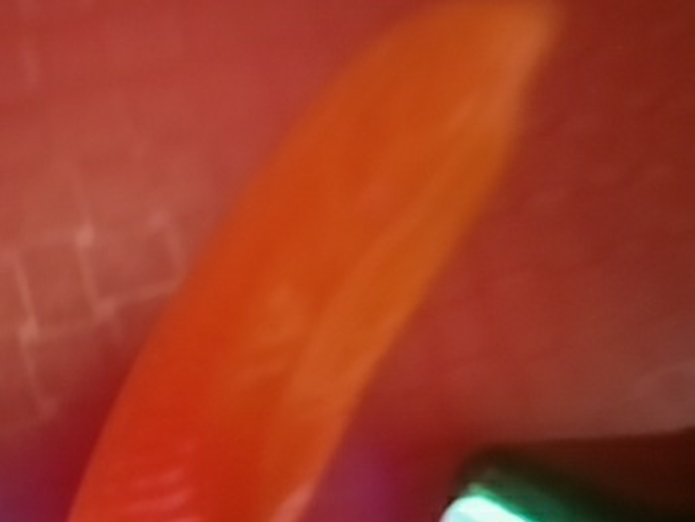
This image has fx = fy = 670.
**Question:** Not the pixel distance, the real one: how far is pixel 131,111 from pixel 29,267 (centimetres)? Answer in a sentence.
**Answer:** Measured point to point, pixel 131,111 and pixel 29,267 are 2.1 centimetres apart.

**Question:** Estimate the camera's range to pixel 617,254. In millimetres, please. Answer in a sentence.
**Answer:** The camera is separated from pixel 617,254 by 92 millimetres.

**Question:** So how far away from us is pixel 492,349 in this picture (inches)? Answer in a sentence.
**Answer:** In camera coordinates, pixel 492,349 has a depth of 3.3 inches.

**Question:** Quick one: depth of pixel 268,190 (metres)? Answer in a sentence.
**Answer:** The depth of pixel 268,190 is 0.079 metres.

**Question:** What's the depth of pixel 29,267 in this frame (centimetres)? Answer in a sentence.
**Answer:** Along the camera's viewing axis, pixel 29,267 is 6.9 centimetres out.

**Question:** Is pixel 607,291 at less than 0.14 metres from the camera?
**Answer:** yes

